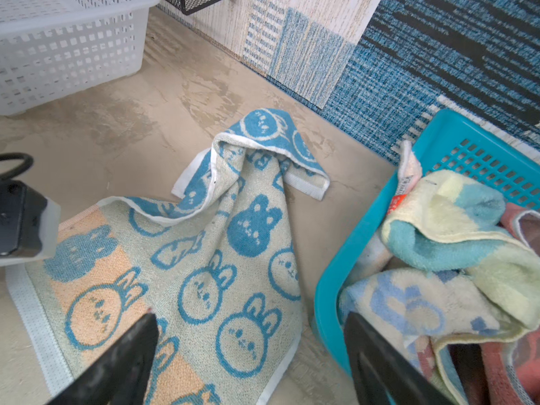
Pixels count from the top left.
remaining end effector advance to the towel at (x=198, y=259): 5.0 in
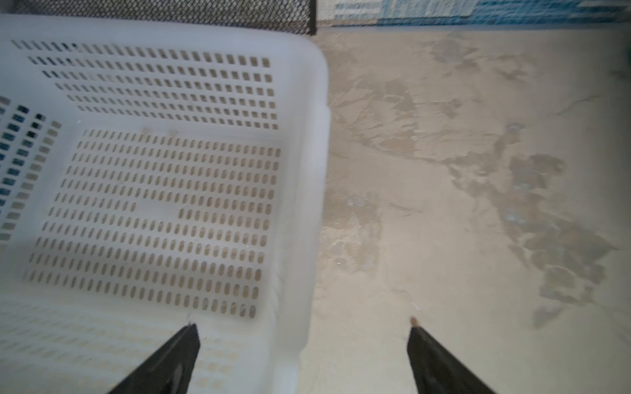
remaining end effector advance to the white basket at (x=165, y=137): 8.2 in
